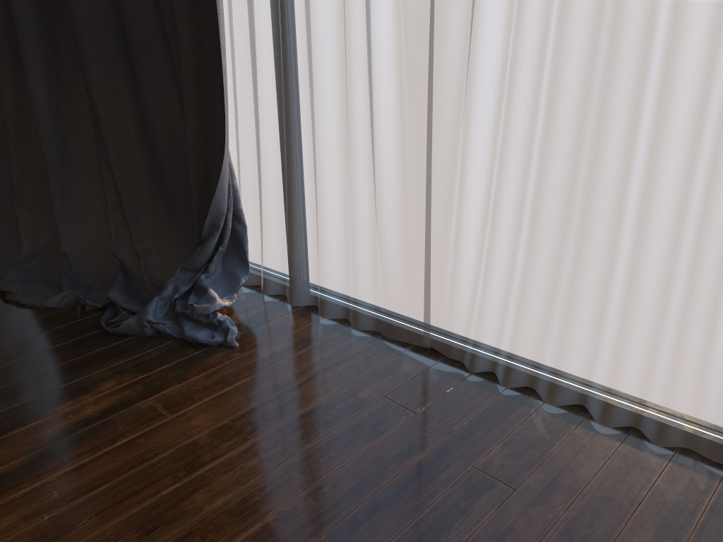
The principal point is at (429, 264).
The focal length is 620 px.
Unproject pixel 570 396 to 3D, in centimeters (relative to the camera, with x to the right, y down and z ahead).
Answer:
(43, 40, 188)

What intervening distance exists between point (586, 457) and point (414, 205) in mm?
903

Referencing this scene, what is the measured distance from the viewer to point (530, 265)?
177 cm

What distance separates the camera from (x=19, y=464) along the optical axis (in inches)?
63.5

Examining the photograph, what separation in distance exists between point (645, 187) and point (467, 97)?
0.53m

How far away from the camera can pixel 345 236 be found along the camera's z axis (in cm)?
222

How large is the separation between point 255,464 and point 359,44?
1255mm

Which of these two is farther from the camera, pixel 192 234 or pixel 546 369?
pixel 192 234

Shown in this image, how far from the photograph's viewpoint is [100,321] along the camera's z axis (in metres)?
2.31

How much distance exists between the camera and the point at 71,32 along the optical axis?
2470 mm

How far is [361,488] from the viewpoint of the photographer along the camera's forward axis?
1.57m

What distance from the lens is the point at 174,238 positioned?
252 cm

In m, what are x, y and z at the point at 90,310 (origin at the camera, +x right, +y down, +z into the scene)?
(-1.30, 0.18, 2.38)

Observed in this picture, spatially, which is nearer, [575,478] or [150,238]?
[575,478]

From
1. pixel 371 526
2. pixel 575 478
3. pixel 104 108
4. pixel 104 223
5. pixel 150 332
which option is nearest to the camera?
pixel 371 526

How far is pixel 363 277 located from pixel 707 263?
1140 millimetres

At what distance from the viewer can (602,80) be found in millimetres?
1509

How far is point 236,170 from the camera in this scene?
7.99ft

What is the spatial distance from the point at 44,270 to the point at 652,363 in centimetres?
240

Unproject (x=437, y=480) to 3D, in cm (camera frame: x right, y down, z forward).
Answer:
(2, 56, 160)

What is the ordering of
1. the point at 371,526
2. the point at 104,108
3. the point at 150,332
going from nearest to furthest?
the point at 371,526 → the point at 150,332 → the point at 104,108

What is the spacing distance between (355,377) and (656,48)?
1295 mm

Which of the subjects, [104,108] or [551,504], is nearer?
[551,504]
